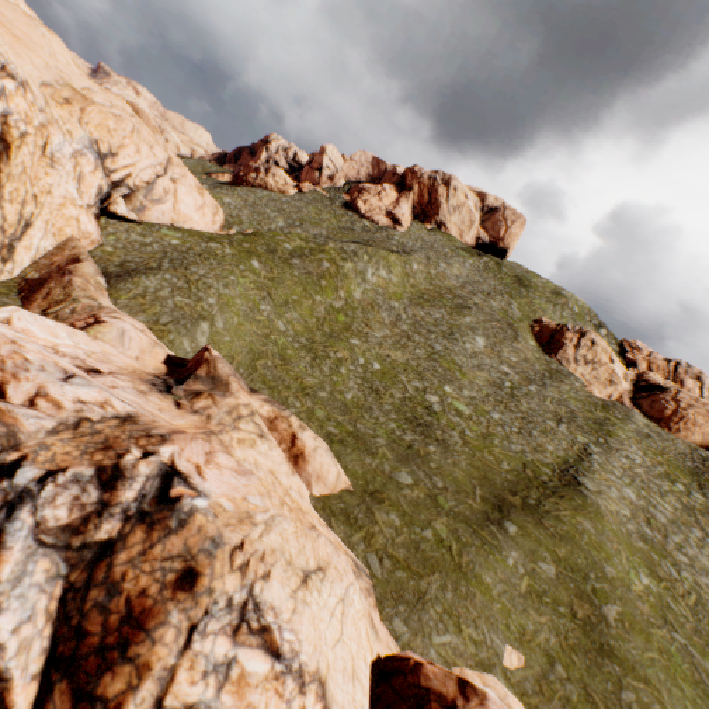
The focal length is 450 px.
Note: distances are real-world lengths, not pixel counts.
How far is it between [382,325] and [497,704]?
38419mm

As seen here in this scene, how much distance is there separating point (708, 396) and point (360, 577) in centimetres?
8052

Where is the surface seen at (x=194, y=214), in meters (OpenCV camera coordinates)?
(-16.49, -14.41, 45.12)

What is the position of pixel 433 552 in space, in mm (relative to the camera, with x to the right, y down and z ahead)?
(3752, 9590, 22079)

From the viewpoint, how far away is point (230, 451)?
60.9ft

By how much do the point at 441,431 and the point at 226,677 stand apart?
27.2 m

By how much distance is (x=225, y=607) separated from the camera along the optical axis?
9964mm

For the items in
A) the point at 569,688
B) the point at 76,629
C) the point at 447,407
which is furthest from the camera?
the point at 447,407

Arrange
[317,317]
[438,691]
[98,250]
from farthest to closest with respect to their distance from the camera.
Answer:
[317,317], [98,250], [438,691]

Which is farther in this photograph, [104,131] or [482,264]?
[482,264]

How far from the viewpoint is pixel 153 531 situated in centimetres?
1068

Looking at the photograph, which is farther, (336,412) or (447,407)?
(447,407)

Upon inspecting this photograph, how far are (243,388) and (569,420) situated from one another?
113 feet

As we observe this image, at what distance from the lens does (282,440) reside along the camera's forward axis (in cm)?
2375

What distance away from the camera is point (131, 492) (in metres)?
11.1

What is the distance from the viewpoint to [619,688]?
64.1 feet

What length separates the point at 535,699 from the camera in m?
17.5

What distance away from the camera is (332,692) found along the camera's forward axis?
428 inches

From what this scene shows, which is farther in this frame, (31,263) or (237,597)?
(31,263)

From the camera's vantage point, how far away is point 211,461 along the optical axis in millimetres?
13152

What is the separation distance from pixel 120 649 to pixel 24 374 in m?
8.44

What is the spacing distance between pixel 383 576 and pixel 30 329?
1878 centimetres

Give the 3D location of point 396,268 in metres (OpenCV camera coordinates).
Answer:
(5.43, -11.36, 59.85)
